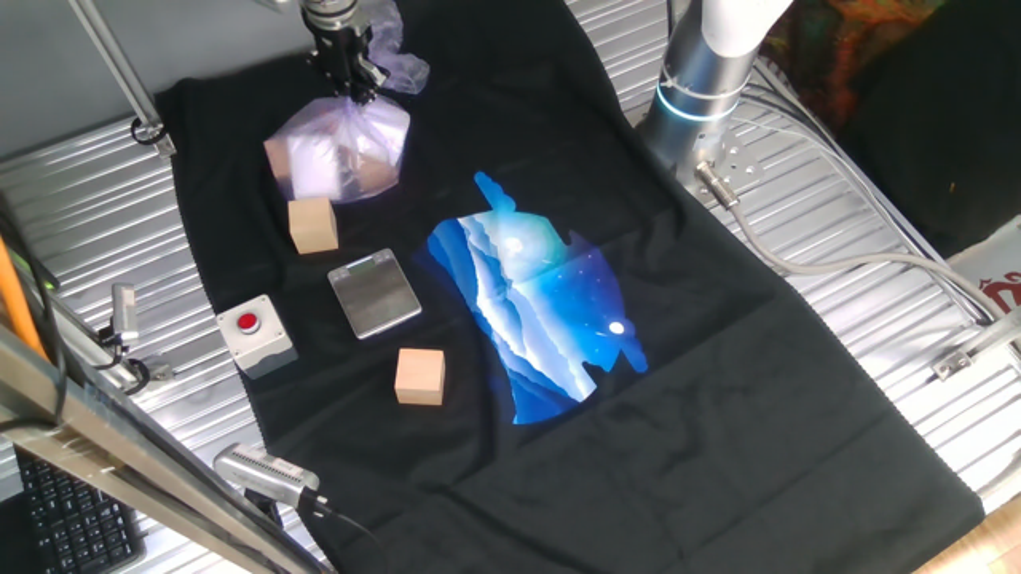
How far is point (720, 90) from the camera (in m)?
1.03
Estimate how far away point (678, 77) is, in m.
1.04
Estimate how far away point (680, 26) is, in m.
1.00
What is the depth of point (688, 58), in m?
1.00
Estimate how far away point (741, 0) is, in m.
0.89
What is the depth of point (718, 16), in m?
0.91
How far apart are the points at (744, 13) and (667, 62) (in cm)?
15.9
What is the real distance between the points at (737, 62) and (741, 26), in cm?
7.2
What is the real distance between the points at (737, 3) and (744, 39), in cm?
6.9
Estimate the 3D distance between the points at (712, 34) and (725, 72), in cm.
7.6
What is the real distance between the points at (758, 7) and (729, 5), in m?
0.04
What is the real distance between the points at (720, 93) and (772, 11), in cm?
14.3
